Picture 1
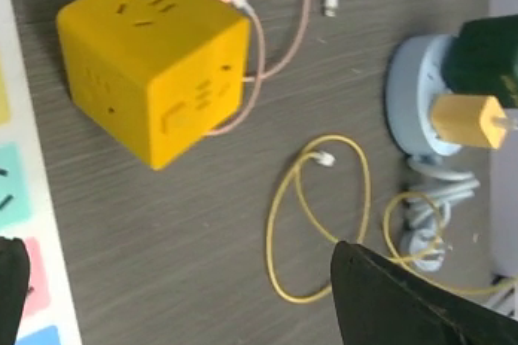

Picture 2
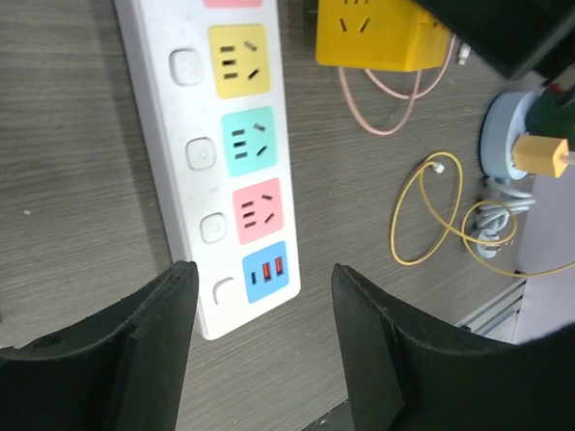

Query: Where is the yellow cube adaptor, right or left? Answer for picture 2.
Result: Right
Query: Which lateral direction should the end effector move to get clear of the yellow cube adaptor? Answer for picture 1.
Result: Right
